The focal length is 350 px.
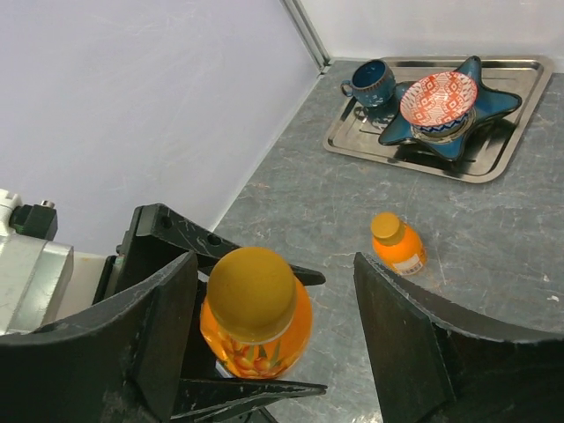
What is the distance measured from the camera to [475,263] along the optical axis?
479 millimetres

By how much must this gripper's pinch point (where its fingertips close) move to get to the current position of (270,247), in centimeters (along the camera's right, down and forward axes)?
(-1.7, 4.9, 53.8)

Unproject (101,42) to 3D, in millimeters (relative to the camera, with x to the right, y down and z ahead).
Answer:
(-311, -295, 594)

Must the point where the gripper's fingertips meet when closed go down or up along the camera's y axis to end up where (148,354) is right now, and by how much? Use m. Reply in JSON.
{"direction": "down", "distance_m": 0.018}

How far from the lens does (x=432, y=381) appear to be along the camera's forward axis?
74mm

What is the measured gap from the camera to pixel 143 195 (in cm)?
73.4

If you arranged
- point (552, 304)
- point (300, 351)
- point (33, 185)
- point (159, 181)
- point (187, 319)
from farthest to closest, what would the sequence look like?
1. point (159, 181)
2. point (33, 185)
3. point (552, 304)
4. point (300, 351)
5. point (187, 319)

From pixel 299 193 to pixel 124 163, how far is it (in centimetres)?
35.7

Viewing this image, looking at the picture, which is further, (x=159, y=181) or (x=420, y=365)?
(x=159, y=181)

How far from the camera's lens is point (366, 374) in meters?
0.48

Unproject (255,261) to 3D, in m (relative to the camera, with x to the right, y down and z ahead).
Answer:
(-0.012, 0.022, 0.158)

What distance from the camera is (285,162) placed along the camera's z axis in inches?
30.89

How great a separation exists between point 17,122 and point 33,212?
543 millimetres

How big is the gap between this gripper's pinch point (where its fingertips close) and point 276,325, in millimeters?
28

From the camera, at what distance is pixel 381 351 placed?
0.11 m

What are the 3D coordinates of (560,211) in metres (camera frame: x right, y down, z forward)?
(0.375, 0.000, 0.455)

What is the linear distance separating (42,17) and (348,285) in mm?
644

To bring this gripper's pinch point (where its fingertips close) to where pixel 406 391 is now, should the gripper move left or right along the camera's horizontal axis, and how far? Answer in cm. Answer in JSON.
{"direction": "right", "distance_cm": 3.5}

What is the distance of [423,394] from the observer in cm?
7.9

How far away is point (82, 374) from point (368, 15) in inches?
32.47

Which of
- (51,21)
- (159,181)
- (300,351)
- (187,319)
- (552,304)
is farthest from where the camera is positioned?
(159,181)

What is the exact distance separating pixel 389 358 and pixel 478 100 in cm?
59.4

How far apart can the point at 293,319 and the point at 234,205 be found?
641mm

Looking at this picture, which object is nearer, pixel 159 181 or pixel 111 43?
pixel 111 43

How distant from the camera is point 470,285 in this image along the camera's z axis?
1.542 feet

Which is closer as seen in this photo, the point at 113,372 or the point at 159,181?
the point at 113,372

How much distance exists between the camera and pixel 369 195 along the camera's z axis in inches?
24.58
